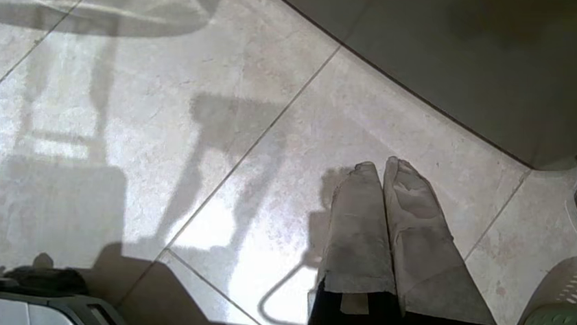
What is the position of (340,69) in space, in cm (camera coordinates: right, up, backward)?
(8.0, 13.8, -66.7)

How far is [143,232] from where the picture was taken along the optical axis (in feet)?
2.095

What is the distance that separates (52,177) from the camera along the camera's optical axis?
0.660m

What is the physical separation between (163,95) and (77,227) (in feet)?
0.719

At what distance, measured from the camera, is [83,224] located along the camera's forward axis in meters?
0.646

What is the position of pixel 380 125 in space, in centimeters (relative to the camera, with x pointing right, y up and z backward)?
(13.7, 5.5, -64.8)

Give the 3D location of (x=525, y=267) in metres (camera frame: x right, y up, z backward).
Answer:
(0.344, -0.151, -0.594)

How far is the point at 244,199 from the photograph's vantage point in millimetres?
639

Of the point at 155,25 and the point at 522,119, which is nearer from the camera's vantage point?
the point at 522,119

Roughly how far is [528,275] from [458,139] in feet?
0.732

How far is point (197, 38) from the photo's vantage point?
2.260ft

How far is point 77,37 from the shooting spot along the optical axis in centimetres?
69.8

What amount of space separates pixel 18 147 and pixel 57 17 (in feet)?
0.650

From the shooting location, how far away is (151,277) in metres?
0.626

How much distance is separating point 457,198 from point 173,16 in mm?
499

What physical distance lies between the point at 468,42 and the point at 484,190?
0.839 feet

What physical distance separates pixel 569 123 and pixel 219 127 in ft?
1.497

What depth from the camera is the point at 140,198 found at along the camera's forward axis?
648 mm

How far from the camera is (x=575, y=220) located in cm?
60.0
